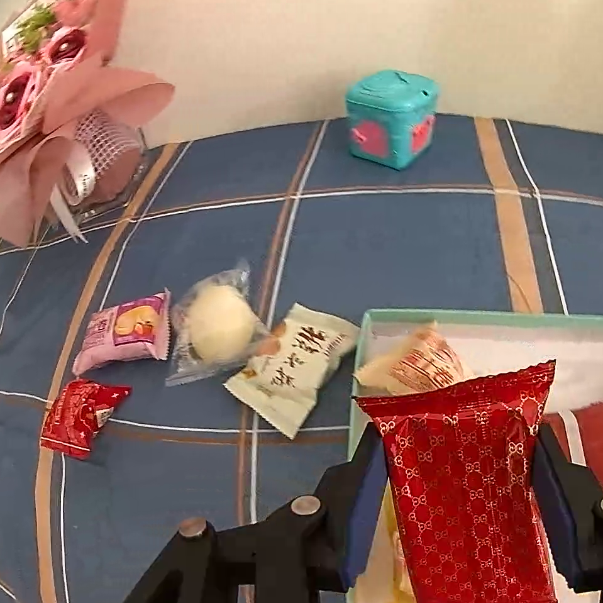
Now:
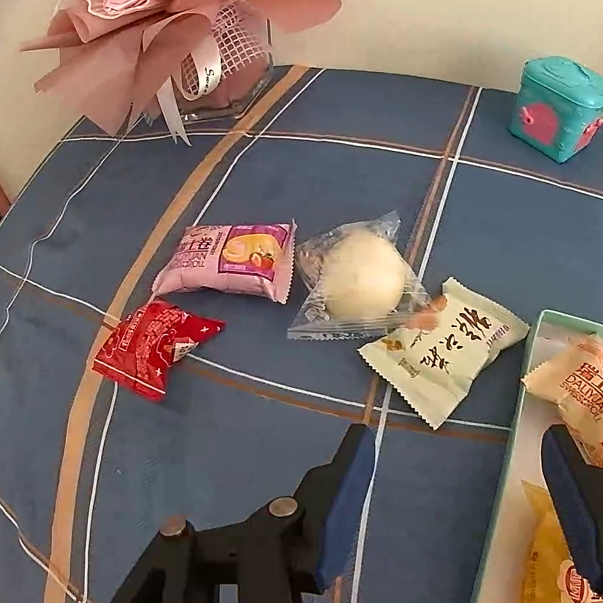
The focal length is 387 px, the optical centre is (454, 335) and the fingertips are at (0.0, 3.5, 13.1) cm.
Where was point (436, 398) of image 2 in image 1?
[288, 412]
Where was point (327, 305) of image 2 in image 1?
[194, 353]
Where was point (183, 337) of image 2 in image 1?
[100, 404]
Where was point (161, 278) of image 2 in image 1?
[78, 360]
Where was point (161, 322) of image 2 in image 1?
[79, 395]
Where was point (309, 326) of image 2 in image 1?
[181, 373]
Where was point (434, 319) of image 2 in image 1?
[277, 343]
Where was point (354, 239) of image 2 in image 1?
[204, 293]
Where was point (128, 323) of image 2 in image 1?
[57, 401]
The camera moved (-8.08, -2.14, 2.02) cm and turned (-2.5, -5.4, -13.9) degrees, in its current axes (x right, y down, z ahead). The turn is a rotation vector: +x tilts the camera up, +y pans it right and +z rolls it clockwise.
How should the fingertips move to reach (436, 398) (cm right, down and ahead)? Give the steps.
Same point in image 1: (288, 412)
Lens distortion: too large to triangulate
Depth by eye ≈ 21.8 cm
Right of the camera = (x - centre x) * depth / focal length = (436 - 454) * 21.8 / 387 = -1.0 cm
Down from the camera = (y - centre y) * depth / focal length = (398 - 335) * 21.8 / 387 = 3.5 cm
From the fingertips = (right, down, depth) - fingertips = (-1.0, 3.5, 21.8) - (0.0, 3.5, 13.1) = (-1.0, 0.0, 8.7) cm
Between the fingers? no
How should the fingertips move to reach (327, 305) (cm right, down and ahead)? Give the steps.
Same point in image 1: (194, 353)
Lens distortion: too large to triangulate
Depth by eye ≈ 21.0 cm
Right of the camera ≈ -7.2 cm
Down from the camera ≈ -1.7 cm
From the fingertips = (right, down, depth) - fingertips = (-7.2, -1.7, 21.0) - (0.0, 3.5, 13.1) = (-7.2, -5.2, 7.9) cm
Between the fingers? no
